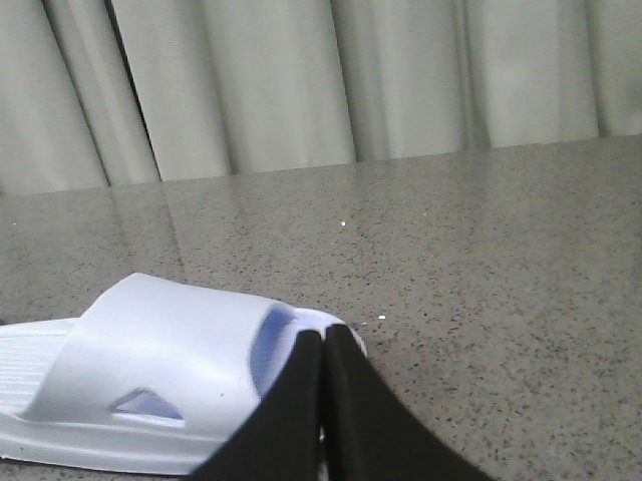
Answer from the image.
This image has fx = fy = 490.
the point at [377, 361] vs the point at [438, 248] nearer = The point at [377, 361]
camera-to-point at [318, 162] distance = 63.8 cm
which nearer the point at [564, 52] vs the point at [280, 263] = The point at [280, 263]
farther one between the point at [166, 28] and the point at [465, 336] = The point at [166, 28]
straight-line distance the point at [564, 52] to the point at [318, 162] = 31.3 cm
